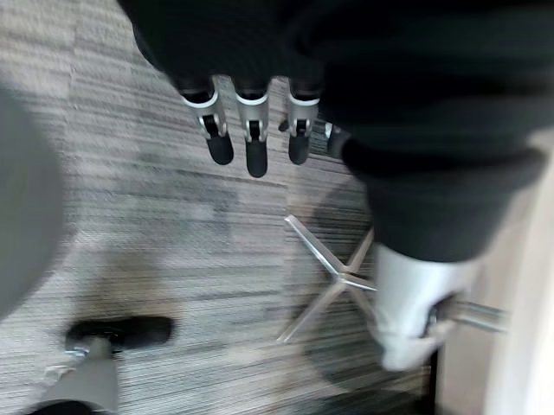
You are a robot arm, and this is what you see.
Question: Is pixel 247,112 at a shallower depth than pixel 36,319?
Answer: yes

Question: what depth is pixel 296,321 at
(Unit: meters) Leave out the unit.
Answer: 0.718

Question: I'm trying to tell which is farther from the camera, pixel 330,398 or pixel 144,386.
Answer: pixel 330,398

Question: Quick one: depth of pixel 419,399 in meters? Leave out the unit.
Answer: 0.907

Question: Length of the straight line joining pixel 354,226 and pixel 296,321 in meters? Leave out the unit.
Answer: 0.327

Question: Is pixel 354,226 more distant from the camera than 2 m?
Answer: no

